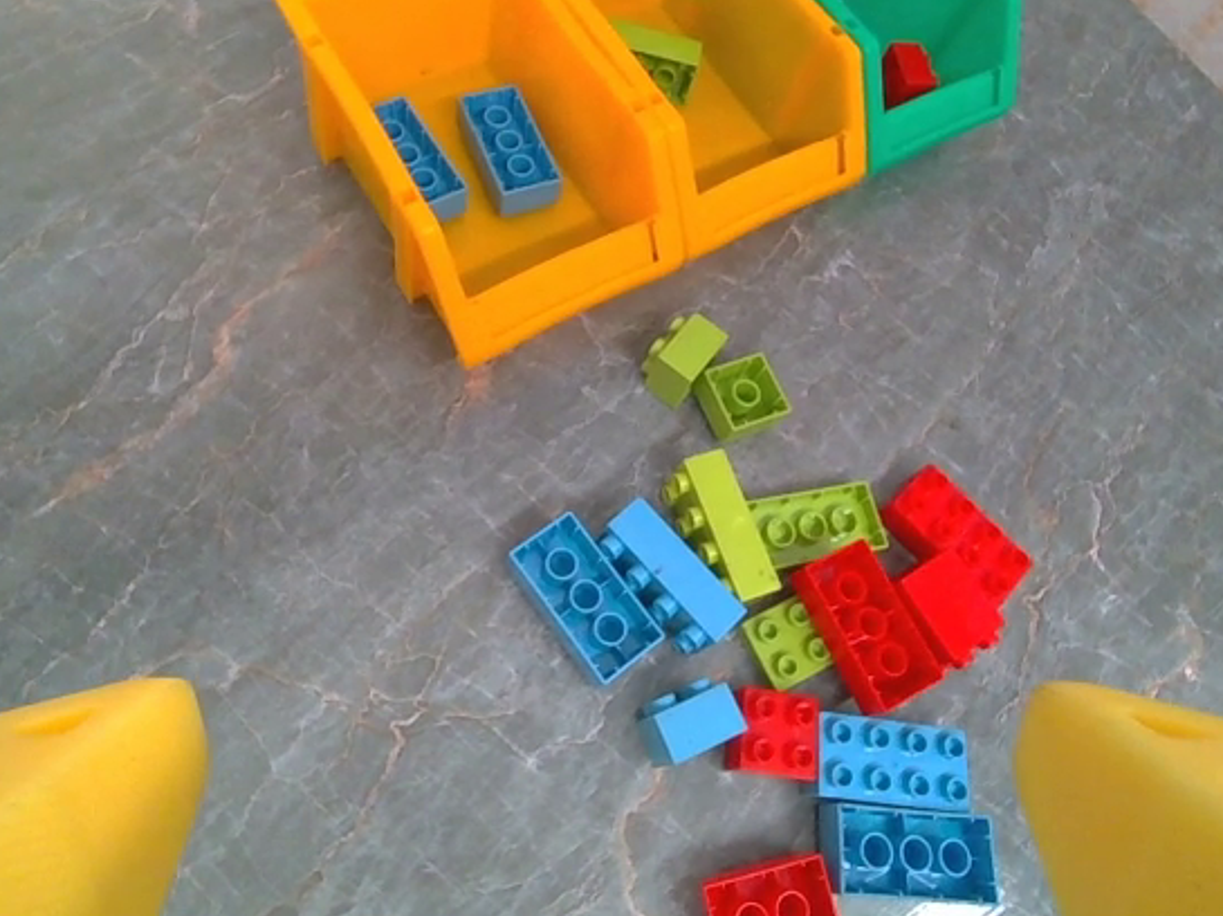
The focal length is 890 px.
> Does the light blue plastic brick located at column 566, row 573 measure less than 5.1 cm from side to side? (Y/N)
Y
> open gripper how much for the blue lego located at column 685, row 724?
Roughly 2.5 cm
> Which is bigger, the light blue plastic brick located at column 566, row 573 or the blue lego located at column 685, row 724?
The light blue plastic brick
